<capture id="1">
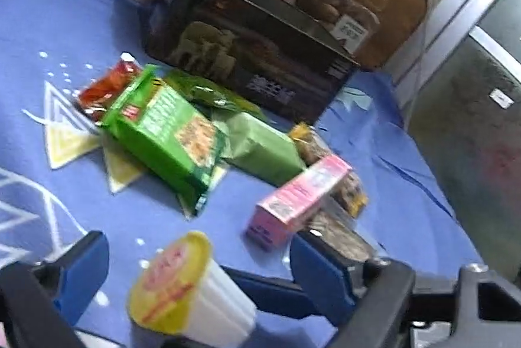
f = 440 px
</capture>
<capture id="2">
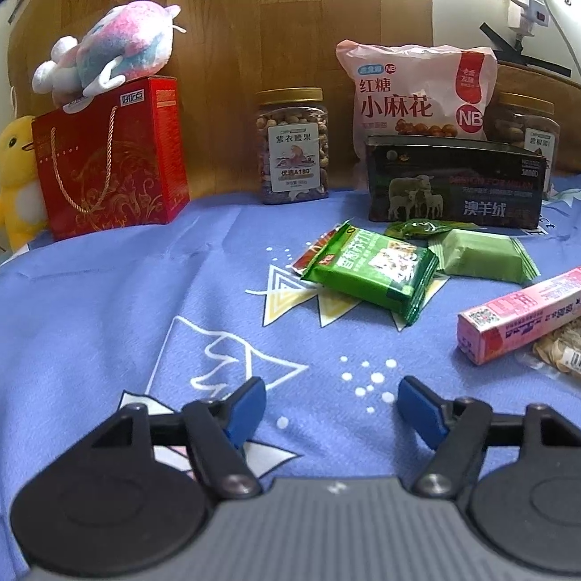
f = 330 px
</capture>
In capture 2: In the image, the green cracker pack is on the right.
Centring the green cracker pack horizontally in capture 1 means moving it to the right.
